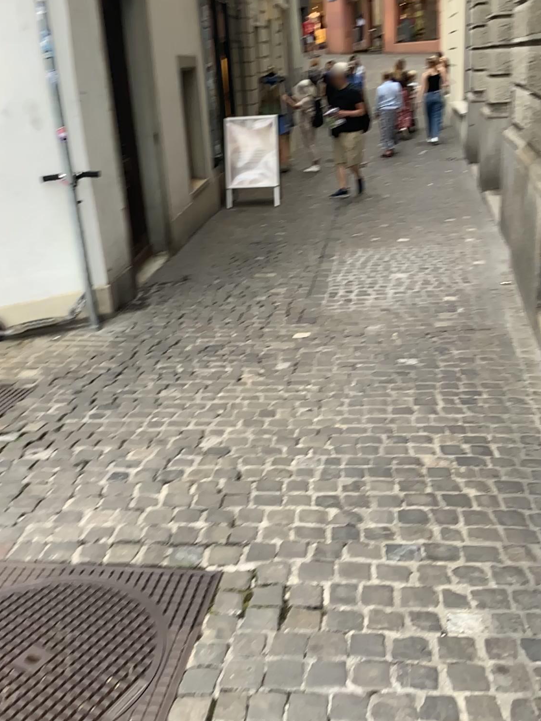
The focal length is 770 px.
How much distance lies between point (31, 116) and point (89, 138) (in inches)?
14.4

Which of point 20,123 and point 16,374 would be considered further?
point 20,123

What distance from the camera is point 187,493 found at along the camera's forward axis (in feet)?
9.06

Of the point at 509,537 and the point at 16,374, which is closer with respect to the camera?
the point at 509,537

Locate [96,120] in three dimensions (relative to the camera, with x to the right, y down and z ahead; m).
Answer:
(-1.10, -1.52, 4.89)

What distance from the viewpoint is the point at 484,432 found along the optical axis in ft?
10.3

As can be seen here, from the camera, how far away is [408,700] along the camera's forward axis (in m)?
1.74

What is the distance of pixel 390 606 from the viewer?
207 centimetres

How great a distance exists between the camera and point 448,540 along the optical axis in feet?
7.76

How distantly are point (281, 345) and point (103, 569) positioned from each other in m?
2.26

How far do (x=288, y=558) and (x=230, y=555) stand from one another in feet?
0.59

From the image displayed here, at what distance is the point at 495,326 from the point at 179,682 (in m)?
3.22

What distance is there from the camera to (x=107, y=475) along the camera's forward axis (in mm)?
2937

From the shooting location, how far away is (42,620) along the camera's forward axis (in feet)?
6.97

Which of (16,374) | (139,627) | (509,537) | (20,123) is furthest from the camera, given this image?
(20,123)

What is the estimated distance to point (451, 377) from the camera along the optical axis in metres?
3.77

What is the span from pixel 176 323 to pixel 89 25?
1930 millimetres

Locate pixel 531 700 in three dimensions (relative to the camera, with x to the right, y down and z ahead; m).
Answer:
(0.58, 0.75, 1.72)

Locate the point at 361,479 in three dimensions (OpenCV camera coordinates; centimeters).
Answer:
(33, 43, 280)

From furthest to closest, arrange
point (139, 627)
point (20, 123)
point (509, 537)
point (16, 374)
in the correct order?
point (20, 123), point (16, 374), point (509, 537), point (139, 627)

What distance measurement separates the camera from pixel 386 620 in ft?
6.60

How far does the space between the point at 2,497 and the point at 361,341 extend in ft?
7.40
